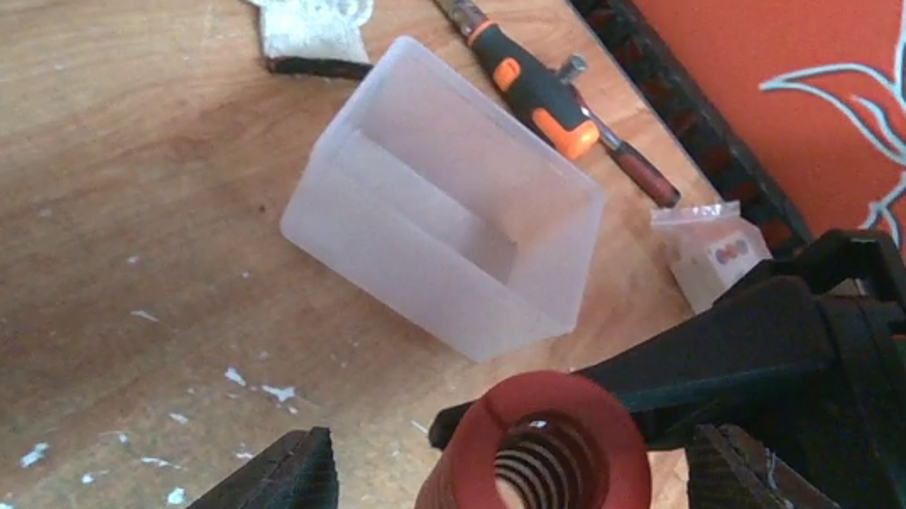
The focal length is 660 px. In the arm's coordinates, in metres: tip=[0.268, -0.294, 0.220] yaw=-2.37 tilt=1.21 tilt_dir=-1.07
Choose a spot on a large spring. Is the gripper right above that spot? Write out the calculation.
Large spring: at (534, 496)
Where the gripper would land: (509, 457)
Error right in the image ≈ 0.022 m
Error up in the image ≈ 0.004 m
Image right, in the arm's axes = (cos(yaw), sin(yaw)) = (cos(-2.37), sin(-2.37)) = (-0.717, -0.697)
Image up, in the arm's axes = (-sin(yaw), cos(yaw)) = (0.697, -0.717)
Move = error right × image right + error up × image up = 0.022 × (-0.717, -0.697) + 0.004 × (0.697, -0.717) = (-0.013, -0.018) m
Target = tip + move = (0.268, -0.294) + (-0.013, -0.018) = (0.255, -0.312) m
Distance to move = √((-0.013)² + (-0.018)²) = 0.022 m
Lined up (within 0.02 m)? 0.022 ≥ 0.02, so no
